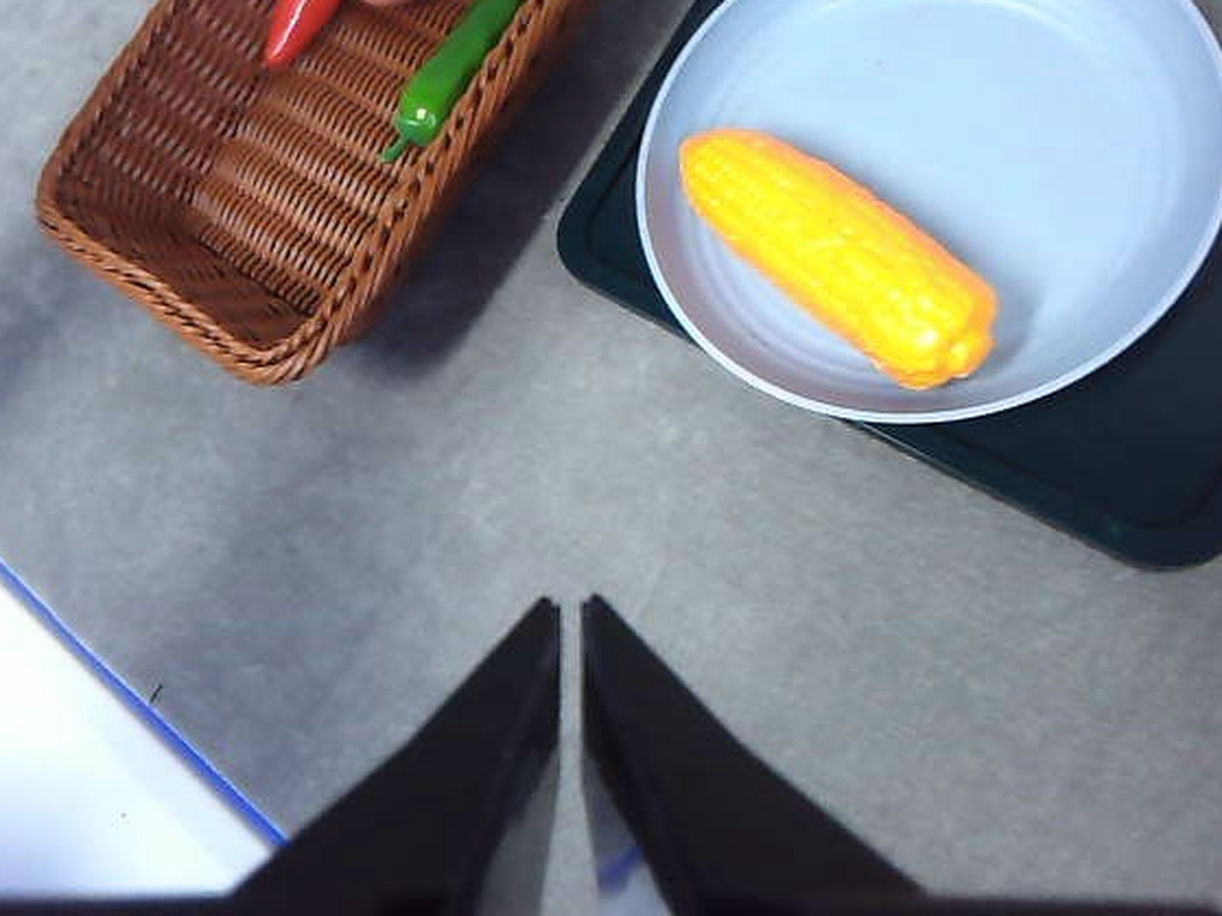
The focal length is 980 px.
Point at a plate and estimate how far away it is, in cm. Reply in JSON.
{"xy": [989, 62], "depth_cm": 37.3}
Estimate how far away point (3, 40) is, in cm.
60.0
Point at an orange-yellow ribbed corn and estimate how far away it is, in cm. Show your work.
Position in the image: (842, 250)
Opposite edges: (695, 136), (980, 361)
Size in pixels = sqrt((980 - 695)^2 + (361 - 136)^2) = 363 px
Actual size ≈ 13.2 cm
Distance from the camera = focal length * actual size / size in pixels = 980 * 13.2 / 363 = 35.6 cm
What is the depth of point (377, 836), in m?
0.071
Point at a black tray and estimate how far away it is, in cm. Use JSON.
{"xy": [1129, 458], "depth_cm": 32.1}
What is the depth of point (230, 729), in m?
0.412
